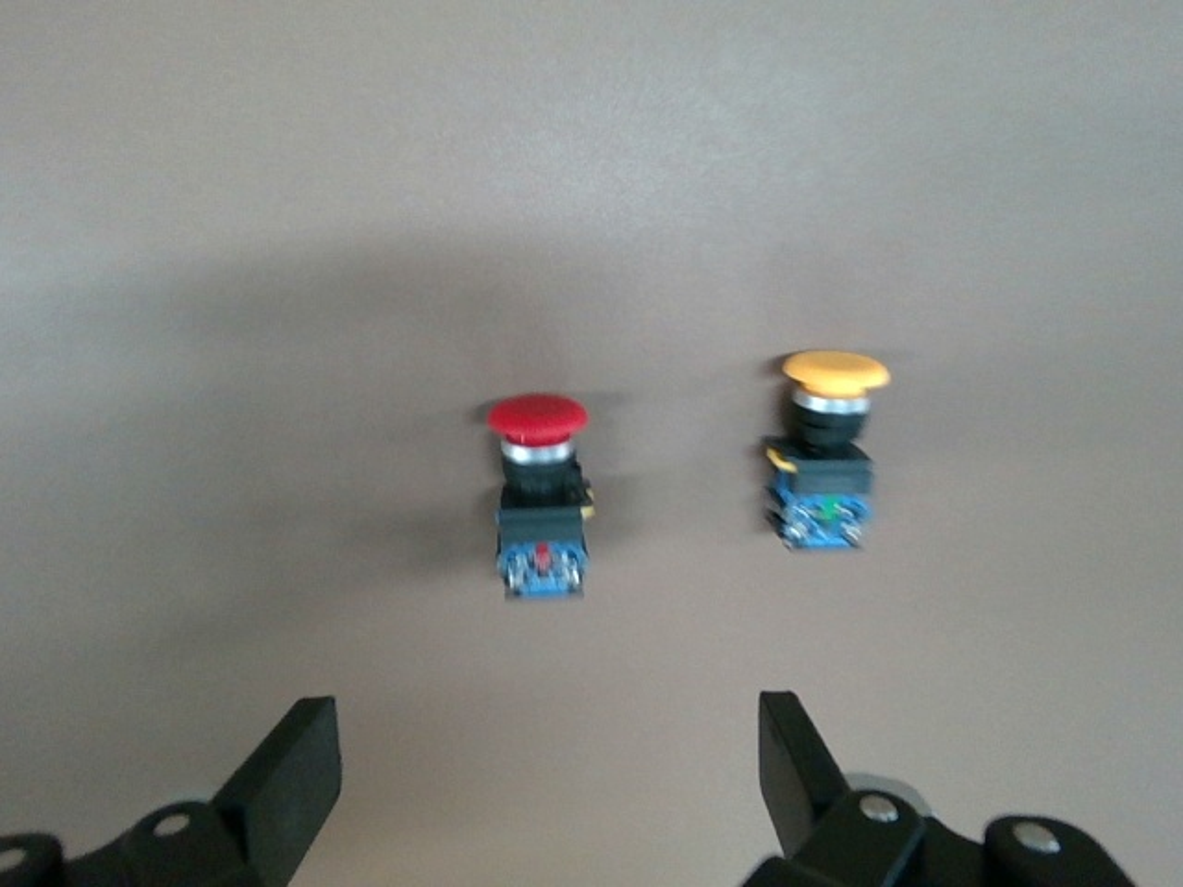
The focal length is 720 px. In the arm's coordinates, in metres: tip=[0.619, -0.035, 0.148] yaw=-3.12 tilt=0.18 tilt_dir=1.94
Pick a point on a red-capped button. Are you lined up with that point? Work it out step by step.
Red-capped button: at (531, 420)
Going straight down, the gripper lands at: (544, 515)
Error right in the picture: about -0.004 m
Error up in the picture: about 0.037 m
Picture right, in the arm's axes = (cos(yaw), sin(yaw)) = (cos(-3.12), sin(-3.12)) = (-1.000, -0.022)
Picture up, in the arm's axes = (-sin(yaw), cos(yaw)) = (0.022, -1.000)
Move = error right * picture right + error up * picture up = -0.004 * (-1.000, -0.022) + 0.037 * (0.022, -1.000) = (0.005, -0.037) m
New position = tip + move = (0.619, -0.035) + (0.005, -0.037) = (0.624, -0.072) m
Length of the move = sqrt(0.005^2 + (-0.037)^2) = 0.037 m
Lined up (within 0.02 m)? 0.037 >= 0.02, so no
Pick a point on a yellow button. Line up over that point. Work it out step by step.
Yellow button: at (827, 374)
Going straight down, the gripper lands at: (544, 515)
Error right in the picture: about 0.108 m
Error up in the picture: about 0.053 m
Picture right, in the arm's axes = (cos(yaw), sin(yaw)) = (cos(-3.12), sin(-3.12)) = (-1.000, -0.022)
Picture up, in the arm's axes = (-sin(yaw), cos(yaw)) = (0.022, -1.000)
Move = error right * picture right + error up * picture up = 0.108 * (-1.000, -0.022) + 0.053 * (0.022, -1.000) = (-0.107, -0.055) m
New position = tip + move = (0.619, -0.035) + (-0.107, -0.055) = (0.512, -0.090) m
Length of the move = sqrt((-0.107)^2 + (-0.055)^2) = 0.120 m
Lined up already (within 0.02 m)? 0.120 >= 0.02, so no
